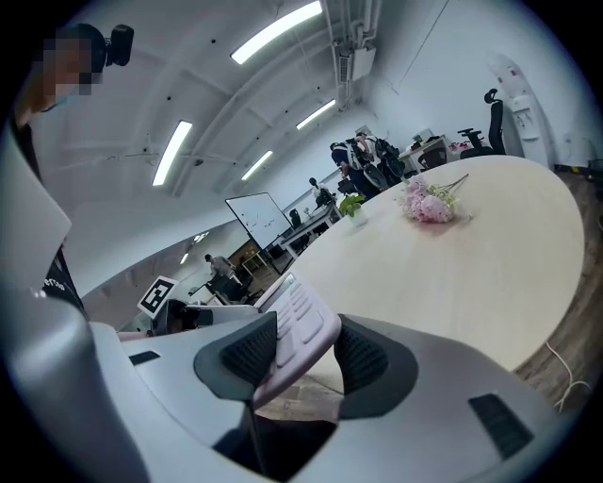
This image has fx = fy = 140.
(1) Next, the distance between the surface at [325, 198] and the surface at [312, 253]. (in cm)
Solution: 279.0
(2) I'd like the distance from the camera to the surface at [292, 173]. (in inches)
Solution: 192.9
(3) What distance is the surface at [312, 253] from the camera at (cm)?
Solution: 72.7
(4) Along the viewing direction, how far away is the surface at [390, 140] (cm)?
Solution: 388.2
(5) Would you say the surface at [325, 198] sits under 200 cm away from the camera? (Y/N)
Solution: N
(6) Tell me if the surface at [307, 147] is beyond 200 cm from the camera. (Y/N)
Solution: Y
